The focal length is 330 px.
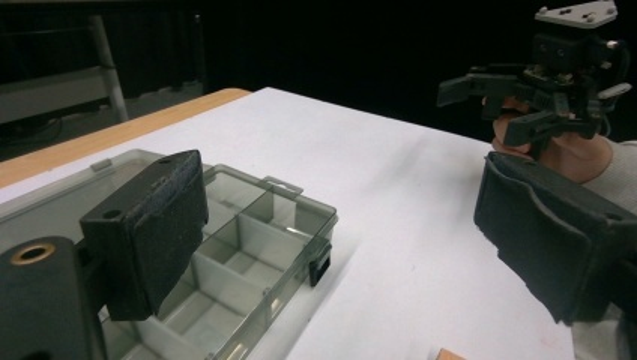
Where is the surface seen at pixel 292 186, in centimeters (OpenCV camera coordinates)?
(-2.5, 0.6, 30.5)

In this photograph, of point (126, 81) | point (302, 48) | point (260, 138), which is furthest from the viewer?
point (126, 81)

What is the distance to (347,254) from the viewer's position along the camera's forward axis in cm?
28.7

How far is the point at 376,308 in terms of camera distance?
243 millimetres

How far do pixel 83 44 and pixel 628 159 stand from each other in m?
2.097

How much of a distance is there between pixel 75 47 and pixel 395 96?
1642 millimetres

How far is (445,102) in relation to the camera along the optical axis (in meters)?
0.351

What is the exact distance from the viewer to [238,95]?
25.78 inches

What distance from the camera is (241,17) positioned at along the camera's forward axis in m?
1.193

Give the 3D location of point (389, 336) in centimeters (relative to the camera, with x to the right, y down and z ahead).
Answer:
(4.9, 10.8, 22.4)

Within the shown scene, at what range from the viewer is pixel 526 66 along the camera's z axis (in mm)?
338

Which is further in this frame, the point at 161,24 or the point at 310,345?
the point at 161,24

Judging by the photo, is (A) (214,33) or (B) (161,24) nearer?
(A) (214,33)

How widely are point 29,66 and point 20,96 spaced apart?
0.219 m

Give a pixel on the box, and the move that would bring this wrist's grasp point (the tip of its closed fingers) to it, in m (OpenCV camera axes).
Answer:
(248, 255), offset (-0.069, 0.062, 0.162)

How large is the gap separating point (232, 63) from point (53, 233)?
1169 mm

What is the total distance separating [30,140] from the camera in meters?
1.656

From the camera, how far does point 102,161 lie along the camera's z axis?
360 mm
